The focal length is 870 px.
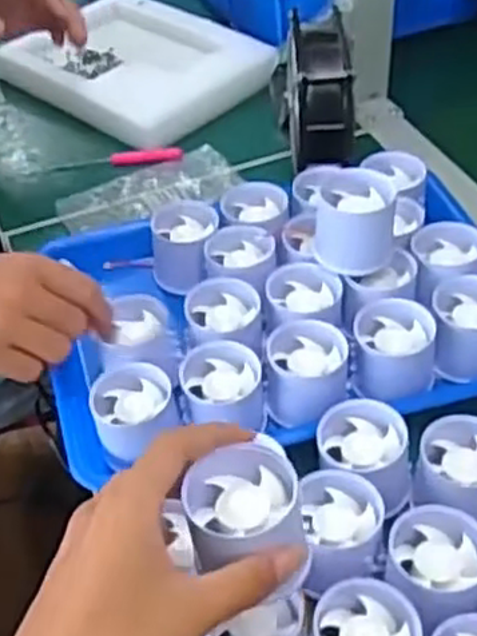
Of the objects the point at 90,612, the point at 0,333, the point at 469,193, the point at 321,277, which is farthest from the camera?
the point at 469,193

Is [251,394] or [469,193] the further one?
[469,193]

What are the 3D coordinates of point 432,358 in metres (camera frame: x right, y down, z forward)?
(0.126, 0.027, 0.571)

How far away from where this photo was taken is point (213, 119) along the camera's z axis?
2.721 feet

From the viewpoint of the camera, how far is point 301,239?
25.49 inches

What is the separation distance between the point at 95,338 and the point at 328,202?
0.183 m

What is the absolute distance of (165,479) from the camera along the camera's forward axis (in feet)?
1.175

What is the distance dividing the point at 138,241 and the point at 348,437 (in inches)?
10.33

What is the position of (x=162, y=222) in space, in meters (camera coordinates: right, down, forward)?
(-0.059, -0.074, 0.668)

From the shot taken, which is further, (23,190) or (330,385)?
(23,190)

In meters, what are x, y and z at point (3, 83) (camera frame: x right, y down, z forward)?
(-0.252, -0.251, 0.921)

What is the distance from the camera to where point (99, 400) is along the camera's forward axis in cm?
54.3

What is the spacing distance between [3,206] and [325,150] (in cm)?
28.6

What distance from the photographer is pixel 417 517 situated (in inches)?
18.62

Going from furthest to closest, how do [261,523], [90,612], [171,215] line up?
1. [171,215]
2. [261,523]
3. [90,612]

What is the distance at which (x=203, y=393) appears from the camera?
0.550 meters

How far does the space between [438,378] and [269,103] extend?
1.239ft

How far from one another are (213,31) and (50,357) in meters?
0.503

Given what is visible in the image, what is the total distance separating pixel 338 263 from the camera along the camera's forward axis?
1.968ft

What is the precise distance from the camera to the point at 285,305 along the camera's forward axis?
596mm

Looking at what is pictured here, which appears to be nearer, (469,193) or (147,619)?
(147,619)

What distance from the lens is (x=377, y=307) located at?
582 millimetres

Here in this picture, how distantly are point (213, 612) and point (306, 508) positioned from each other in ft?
0.482
